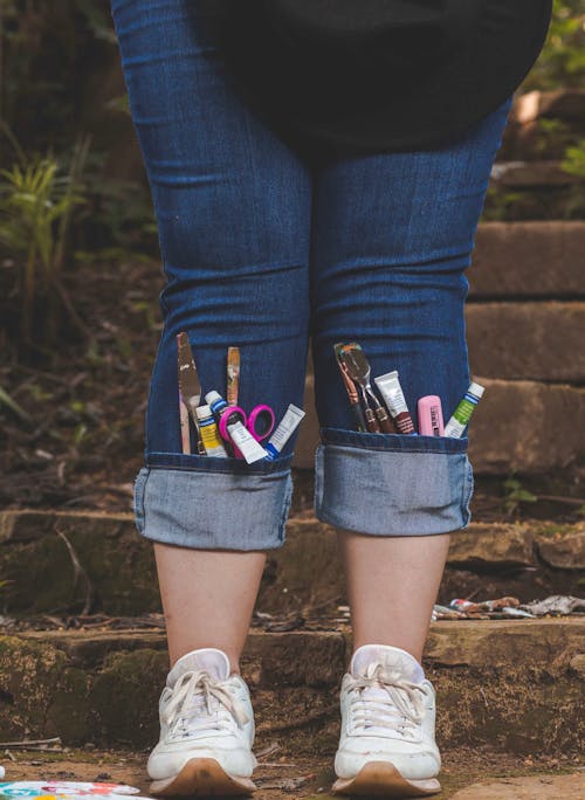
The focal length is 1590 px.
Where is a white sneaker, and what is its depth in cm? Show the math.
Position in the image: (387, 726)
Opposite edges: (382, 645), (390, 797)
Size in pixels = √((390 - 382)² + (797 - 645)²) = 152 px
Physical size ≈ 17.3 cm
Distance = focal length × physical size / size in pixels = 1590 × 17.3 / 152 = 181.0 cm
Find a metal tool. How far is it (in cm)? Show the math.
Position in the image: (188, 383)
Opposite edges: (181, 332), (200, 454)
Size in pixels = √((200 - 181)² + (454 - 332)²) = 123 px
Physical size ≈ 14.3 cm
Distance = focal length × physical size / size in pixels = 1590 × 14.3 / 123 = 184.9 cm
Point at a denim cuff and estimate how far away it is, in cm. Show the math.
Position in the image: (213, 502)
Opposite edges: (135, 498), (289, 505)
Size in pixels = √((289 - 135)² + (505 - 498)²) = 154 px
Physical size ≈ 17.9 cm
Distance = focal length × physical size / size in pixels = 1590 × 17.9 / 154 = 184.8 cm
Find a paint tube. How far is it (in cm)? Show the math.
Position in the image: (396, 401)
Opposite edges: (385, 374), (408, 433)
Size in pixels = √((408 - 385)² + (433 - 374)²) = 63 px
Physical size ≈ 7.3 cm
Distance = focal length × physical size / size in pixels = 1590 × 7.3 / 63 = 184.2 cm
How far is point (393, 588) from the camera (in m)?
1.837
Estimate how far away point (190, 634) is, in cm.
184.3
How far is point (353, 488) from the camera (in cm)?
185.7
